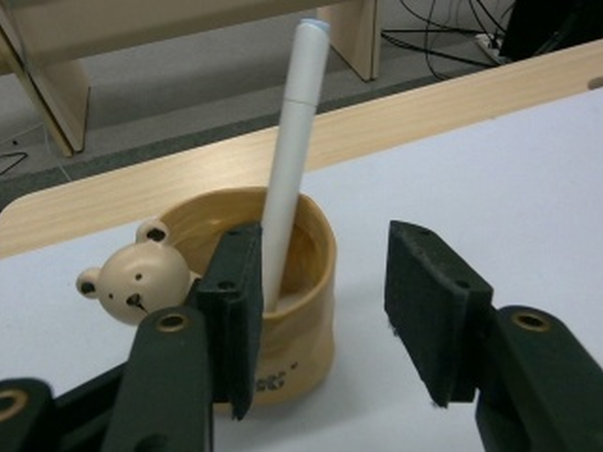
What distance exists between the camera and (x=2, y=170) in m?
1.485

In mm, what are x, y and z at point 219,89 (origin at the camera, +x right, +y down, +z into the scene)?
(-359, -598, 1783)

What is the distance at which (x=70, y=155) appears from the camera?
4.968ft

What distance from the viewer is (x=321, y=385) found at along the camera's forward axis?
0.193m

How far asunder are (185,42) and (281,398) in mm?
2324

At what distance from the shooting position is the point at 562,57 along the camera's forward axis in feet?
1.401

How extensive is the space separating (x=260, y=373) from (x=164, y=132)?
1569 mm

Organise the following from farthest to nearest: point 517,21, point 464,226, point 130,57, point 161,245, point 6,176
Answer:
point 130,57 > point 6,176 > point 517,21 > point 464,226 > point 161,245

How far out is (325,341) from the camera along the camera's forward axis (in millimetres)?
169

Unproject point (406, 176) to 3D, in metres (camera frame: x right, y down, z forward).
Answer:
(0.074, -0.035, 0.290)

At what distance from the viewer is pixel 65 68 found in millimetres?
1607

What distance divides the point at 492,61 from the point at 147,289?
184.5cm

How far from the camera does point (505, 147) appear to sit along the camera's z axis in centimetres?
30.3

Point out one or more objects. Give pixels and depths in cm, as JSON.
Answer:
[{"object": "tan wooden cup", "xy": [298, 283], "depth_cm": 21.2}, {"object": "white pen", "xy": [293, 142], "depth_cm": 15.9}]

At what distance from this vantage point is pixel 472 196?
272mm

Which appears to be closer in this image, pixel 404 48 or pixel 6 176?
pixel 6 176

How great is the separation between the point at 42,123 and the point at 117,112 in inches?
12.50

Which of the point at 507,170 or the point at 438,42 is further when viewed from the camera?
the point at 438,42
